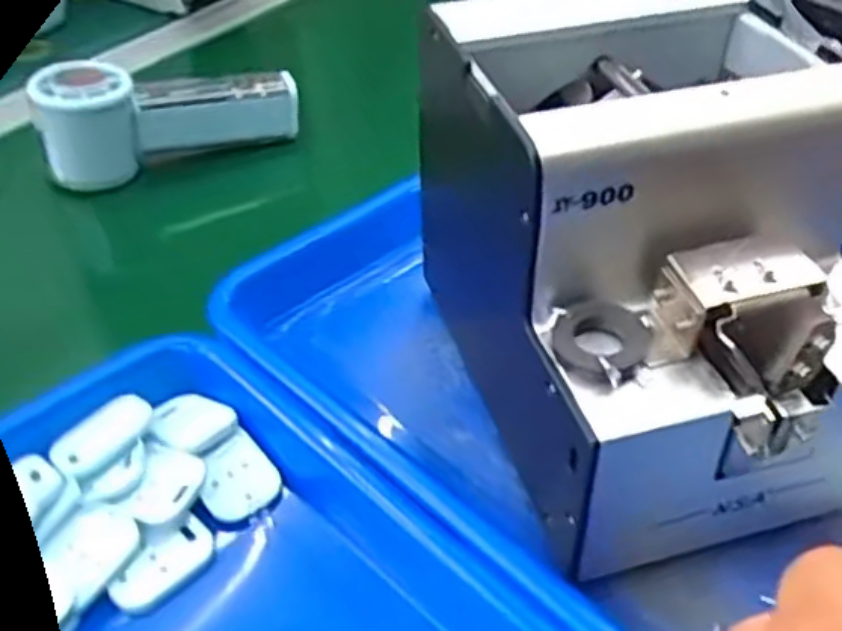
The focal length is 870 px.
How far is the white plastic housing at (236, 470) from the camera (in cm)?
33.7
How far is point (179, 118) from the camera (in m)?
0.497
